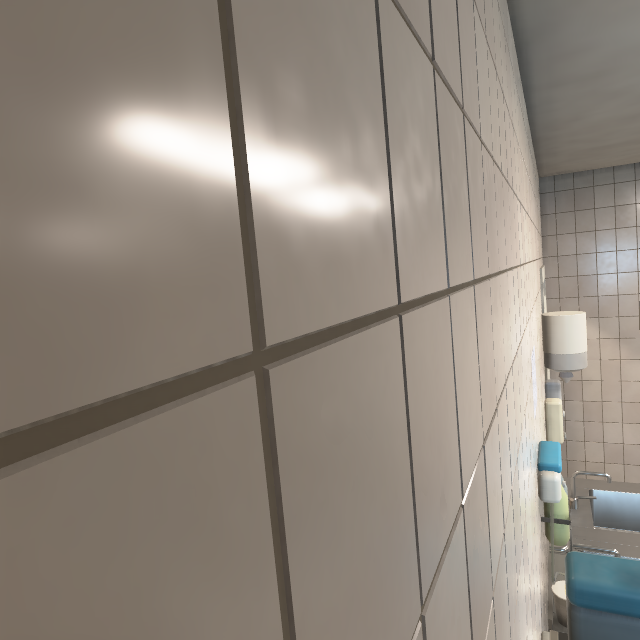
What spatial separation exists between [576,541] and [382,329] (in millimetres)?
2638

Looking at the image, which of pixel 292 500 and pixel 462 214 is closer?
pixel 292 500

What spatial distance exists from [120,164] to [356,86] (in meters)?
0.15

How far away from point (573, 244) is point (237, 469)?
4518 mm

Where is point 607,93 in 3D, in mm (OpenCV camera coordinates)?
(1203, -948, 2048)

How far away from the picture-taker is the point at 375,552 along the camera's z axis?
8.59 inches

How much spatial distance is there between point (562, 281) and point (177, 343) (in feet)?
14.88

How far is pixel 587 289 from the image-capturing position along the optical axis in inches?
159.68

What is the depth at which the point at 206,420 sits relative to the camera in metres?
0.12

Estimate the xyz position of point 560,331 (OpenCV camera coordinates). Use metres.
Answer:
(1.346, 0.064, 2.737)

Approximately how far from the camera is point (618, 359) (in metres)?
4.02

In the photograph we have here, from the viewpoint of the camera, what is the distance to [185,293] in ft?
0.37

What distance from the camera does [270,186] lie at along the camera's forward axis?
15.0cm

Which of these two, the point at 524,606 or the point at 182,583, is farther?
the point at 524,606

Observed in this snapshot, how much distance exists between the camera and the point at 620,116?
2.42 m

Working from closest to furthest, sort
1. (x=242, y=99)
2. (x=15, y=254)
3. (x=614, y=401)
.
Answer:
1. (x=15, y=254)
2. (x=242, y=99)
3. (x=614, y=401)

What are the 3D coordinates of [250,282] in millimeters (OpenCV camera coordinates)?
(-20, -11, 140)

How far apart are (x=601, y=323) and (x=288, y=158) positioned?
4532 millimetres

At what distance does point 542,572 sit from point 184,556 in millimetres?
1931

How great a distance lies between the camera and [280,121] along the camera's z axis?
0.16 metres

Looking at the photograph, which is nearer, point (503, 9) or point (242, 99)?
point (242, 99)

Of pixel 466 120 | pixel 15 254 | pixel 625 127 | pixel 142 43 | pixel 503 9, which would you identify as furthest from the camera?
pixel 625 127

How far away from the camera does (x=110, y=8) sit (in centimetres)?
9.7
